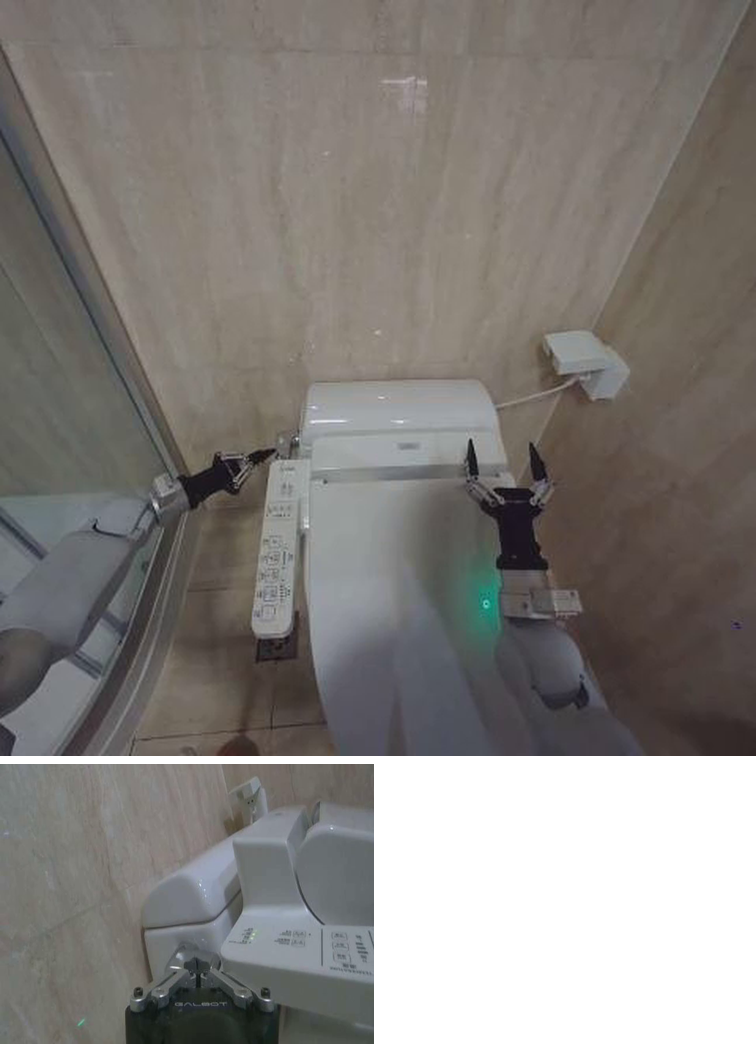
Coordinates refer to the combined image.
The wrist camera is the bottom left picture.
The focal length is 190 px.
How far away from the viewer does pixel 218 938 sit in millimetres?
303

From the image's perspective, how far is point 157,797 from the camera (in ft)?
1.764

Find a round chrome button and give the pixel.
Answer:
(182, 956)

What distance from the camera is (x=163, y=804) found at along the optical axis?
55.4 cm

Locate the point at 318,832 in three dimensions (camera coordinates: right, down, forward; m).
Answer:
(0.150, -0.066, 0.214)

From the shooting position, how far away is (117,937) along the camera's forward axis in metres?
0.401

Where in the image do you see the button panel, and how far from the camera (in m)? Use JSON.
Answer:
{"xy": [315, 945], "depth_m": 0.187}

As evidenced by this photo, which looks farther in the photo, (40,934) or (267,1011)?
(40,934)

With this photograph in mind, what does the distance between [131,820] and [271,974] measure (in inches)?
16.05

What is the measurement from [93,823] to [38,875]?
0.129m

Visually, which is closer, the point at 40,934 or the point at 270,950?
the point at 270,950

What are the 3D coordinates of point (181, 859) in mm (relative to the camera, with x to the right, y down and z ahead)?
(-22, -115, 600)

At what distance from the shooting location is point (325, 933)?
0.198 meters

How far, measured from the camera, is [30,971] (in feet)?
0.934

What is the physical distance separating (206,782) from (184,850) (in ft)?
0.973

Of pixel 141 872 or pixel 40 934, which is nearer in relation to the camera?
pixel 40 934

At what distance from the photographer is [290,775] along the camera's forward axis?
66.8 cm

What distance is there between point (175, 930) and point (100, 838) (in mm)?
217

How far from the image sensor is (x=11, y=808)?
0.284 m
